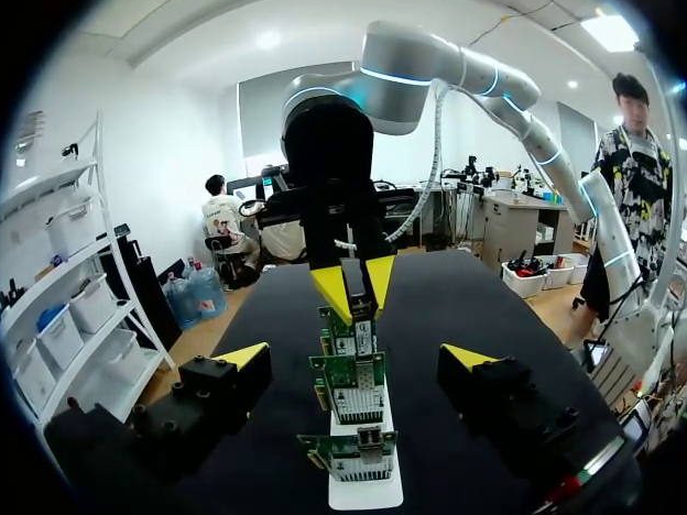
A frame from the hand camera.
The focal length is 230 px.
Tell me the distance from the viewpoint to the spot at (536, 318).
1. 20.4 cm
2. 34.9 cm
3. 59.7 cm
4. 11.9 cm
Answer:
2. 34.9 cm
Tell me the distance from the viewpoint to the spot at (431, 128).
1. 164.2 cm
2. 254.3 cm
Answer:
2. 254.3 cm
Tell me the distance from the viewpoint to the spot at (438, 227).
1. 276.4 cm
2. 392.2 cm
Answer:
1. 276.4 cm
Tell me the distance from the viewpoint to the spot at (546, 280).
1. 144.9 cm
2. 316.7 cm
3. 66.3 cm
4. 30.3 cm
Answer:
1. 144.9 cm
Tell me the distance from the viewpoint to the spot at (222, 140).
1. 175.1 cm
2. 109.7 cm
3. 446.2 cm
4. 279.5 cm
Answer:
4. 279.5 cm
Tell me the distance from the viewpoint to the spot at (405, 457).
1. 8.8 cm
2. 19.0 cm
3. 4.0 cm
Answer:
2. 19.0 cm
